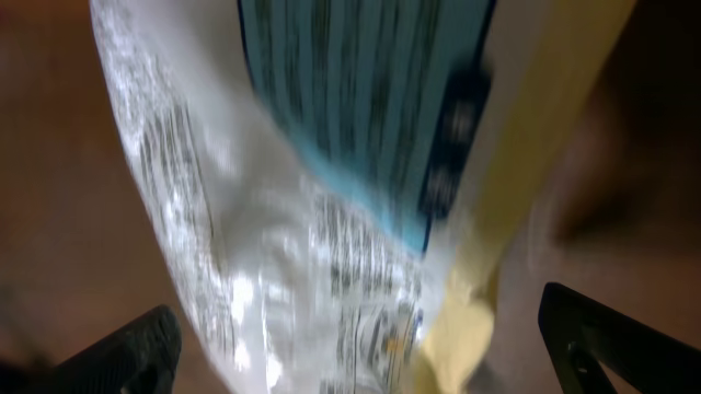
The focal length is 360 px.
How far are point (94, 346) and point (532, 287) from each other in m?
0.119

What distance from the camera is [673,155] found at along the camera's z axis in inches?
3.29

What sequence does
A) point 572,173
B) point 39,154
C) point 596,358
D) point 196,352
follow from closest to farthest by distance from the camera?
point 596,358, point 572,173, point 39,154, point 196,352

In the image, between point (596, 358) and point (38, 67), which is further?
point (38, 67)

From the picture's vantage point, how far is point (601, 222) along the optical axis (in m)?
0.097

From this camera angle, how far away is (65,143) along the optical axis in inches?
6.79

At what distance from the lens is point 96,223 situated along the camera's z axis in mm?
197

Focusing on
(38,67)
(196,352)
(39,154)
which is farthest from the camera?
(196,352)

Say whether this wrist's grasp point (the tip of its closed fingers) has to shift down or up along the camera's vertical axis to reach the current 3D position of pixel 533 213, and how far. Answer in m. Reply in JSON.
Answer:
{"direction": "up", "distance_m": 0.029}

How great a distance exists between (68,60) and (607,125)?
7.49 inches

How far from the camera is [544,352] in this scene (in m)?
0.088

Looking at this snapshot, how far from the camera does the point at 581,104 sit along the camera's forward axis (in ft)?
0.280

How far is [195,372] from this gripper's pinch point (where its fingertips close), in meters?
0.202

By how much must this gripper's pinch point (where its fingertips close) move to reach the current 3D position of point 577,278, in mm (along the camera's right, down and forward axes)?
(71, -9, 13)

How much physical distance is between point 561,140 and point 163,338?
11.1 centimetres

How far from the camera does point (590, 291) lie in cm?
10.8

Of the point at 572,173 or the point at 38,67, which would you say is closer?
the point at 572,173

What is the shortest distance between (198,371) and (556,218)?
241mm

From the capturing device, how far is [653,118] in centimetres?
8.2

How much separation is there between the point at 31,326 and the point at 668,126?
0.471 m

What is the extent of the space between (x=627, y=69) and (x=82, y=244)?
270 mm

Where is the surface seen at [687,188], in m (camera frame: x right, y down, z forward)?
(0.083, -0.002, 0.086)

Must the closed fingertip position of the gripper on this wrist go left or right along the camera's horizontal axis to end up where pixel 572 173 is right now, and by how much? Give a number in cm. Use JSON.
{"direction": "right", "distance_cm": 6.0}

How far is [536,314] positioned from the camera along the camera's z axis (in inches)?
3.60

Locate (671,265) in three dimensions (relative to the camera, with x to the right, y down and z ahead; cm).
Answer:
(8.8, 1.9, 9.6)

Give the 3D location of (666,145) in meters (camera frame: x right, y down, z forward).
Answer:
(0.075, -0.012, 0.083)

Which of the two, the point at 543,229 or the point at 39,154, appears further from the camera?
the point at 39,154
